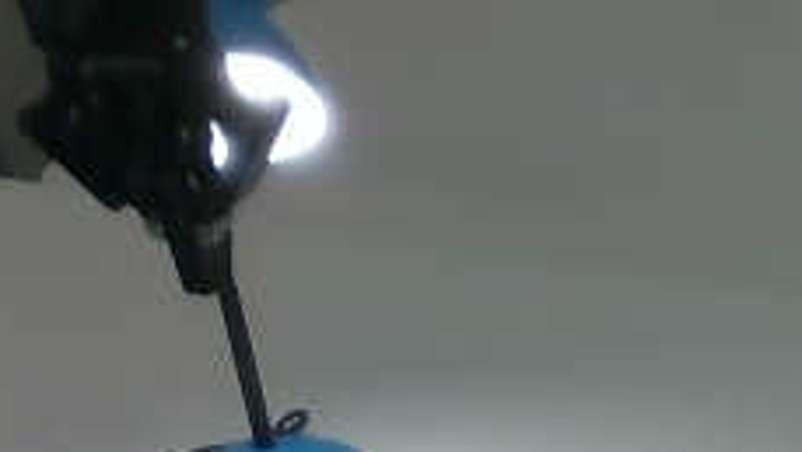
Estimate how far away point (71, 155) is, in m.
0.930
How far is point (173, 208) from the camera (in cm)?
92.5
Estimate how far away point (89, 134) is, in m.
0.936
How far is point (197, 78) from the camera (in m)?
0.880
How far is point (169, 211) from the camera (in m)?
0.933
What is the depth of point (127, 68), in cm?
89.1
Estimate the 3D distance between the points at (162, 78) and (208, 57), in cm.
2.1
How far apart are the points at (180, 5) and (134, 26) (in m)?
0.022
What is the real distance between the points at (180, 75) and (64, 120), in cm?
7.6
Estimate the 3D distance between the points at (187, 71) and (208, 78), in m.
0.009
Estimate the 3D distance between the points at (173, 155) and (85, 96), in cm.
4.4
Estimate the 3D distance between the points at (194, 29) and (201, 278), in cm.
12.1
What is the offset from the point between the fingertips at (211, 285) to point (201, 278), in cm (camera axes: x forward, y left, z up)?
-1.5, 0.1, 0.2
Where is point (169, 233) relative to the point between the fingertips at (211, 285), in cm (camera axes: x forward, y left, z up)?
-2.4, 1.3, 2.2
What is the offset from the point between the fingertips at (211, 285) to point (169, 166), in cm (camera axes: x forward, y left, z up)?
-5.5, 0.6, 4.8
